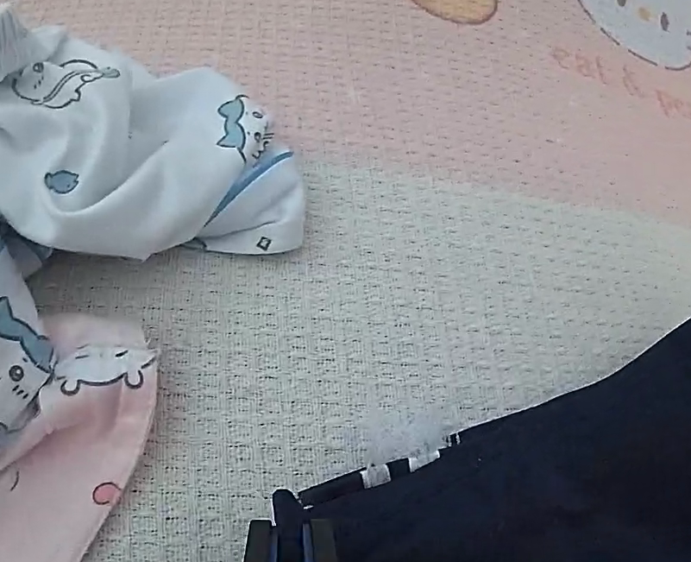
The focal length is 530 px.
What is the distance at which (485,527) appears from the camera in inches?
5.85

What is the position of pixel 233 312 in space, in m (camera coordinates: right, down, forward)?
(-0.042, 0.012, 0.198)

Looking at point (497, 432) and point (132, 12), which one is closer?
point (497, 432)

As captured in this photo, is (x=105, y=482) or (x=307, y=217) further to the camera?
(x=307, y=217)

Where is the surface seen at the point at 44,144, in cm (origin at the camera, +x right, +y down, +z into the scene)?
(-10.0, -5.2, 16.0)

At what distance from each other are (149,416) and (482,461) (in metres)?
0.109

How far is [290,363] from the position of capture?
0.191 meters

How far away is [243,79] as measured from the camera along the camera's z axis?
0.864ft

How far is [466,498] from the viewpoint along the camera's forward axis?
15.3 cm

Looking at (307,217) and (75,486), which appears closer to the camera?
(75,486)

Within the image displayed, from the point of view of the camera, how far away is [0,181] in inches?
5.95

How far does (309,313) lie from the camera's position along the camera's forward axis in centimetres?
20.5

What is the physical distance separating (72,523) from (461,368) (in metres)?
0.154

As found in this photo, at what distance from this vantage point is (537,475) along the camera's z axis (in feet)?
0.536

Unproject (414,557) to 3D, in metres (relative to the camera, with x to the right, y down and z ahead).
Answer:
(0.022, 0.079, 0.139)

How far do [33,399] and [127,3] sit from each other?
246 mm

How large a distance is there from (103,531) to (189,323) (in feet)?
0.267

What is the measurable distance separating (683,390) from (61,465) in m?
0.246

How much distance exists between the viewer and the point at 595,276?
0.846ft

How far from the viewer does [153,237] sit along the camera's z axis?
0.584ft

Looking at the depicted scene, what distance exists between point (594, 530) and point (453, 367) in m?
0.084
